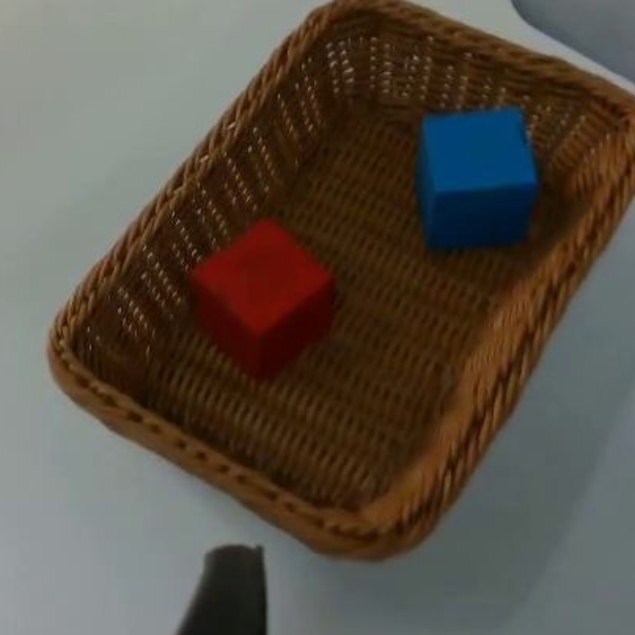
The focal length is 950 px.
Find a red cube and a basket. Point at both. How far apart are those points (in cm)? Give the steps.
Red cube: pixel (266, 294), depth ≈ 44.3 cm
Basket: pixel (352, 451), depth ≈ 45.6 cm
Difference in the image plane ≈ 8.5 cm
Depth difference = 45.6 - 44.3 = 1.3 cm
Total distance = √(difference in the image plane² + depth difference²) = √(8.5² + 1.3²) = 8.6 cm
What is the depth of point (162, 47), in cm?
61.6
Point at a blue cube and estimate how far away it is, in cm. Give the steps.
Pixel: (478, 186)
Edge pixels: (470, 112), (483, 246)
Span in pixels = √((483 - 470)² + (246 - 112)²) = 135 px
Real span ≈ 6.9 cm
Distance from the camera = focal length × real span / span in pixels = 950 × 6.9 / 135 = 48.6 cm
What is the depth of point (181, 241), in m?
0.486
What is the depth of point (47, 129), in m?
0.588
